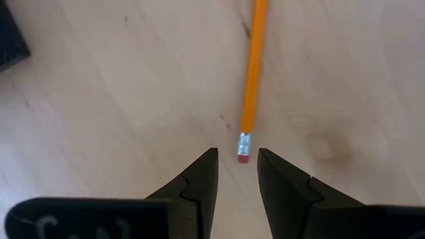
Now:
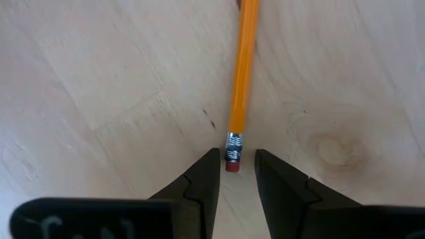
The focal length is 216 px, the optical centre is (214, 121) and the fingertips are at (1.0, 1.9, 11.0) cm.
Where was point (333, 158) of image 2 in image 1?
[322, 153]
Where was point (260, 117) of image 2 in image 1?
[265, 120]
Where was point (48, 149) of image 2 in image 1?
[100, 145]
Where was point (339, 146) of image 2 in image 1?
[328, 143]
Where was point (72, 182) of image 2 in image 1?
[117, 171]
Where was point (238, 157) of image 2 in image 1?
[247, 151]
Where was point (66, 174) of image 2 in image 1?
[112, 164]
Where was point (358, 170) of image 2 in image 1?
[344, 163]
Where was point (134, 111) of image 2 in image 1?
[167, 116]
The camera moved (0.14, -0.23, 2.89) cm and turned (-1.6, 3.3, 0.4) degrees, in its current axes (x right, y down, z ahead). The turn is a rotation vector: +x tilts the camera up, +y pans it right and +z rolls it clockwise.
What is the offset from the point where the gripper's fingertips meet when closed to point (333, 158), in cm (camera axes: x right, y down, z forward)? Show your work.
Same point in image 1: (322, 153)
Lens distortion: small
Corrected for the turn = (322, 153) rotated by (1.6, -3.3, -0.4) degrees = (307, 145)
Parallax in x = 307 − 333 = -26 px
Pixels from centre = 307 − 214 = 93 px
Depth = (focal length × move right − pixels from centre × move ahead) / parallax = (216 × 0.14 − 93 × 2.89) / (-26) = (30.24 − 268.77) / (-26) = -238.53 / (-26) = 9.2 cm
Right of the camera = (x − centre x) × depth / focal length = (333 − 214) × 9.2 / 216 = 5.1 cm
Down from the camera = (y − centre y) × depth / focal length = (158 − 121) × 9.2 / 216 = 1.6 cm
Offset = (right, down, depth) − fingertips = (5.1, 1.6, 9.2) − (1.0, 1.9, 11.0) = (4.1, -0.3, -1.8) cm
Between the fingers? maybe
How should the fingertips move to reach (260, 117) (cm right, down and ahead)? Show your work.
Same point in image 1: (265, 120)
Lens distortion: small
Corrected for the turn = (265, 120) rotated by (1.6, -3.3, -0.4) degrees = (252, 114)
Parallax in x = 252 − 260 = -8 px, too small to triangulate
Estimated depth ≈ 9.6 cm
Right of the camera = (x − centre x) × depth / focal length = (260 − 214) × 9.6 / 216 = 2.0 cm
Down from the camera = (y − centre y) × depth / focal length = (117 − 121) × 9.6 / 216 = -0.2 cm
Offset = (right, down, depth) − fingertips = (2.0, -0.2, 9.6) − (1.0, 1.9, 11.0) = (1.0, -2.1, -1.4) cm
Between the fingers? no
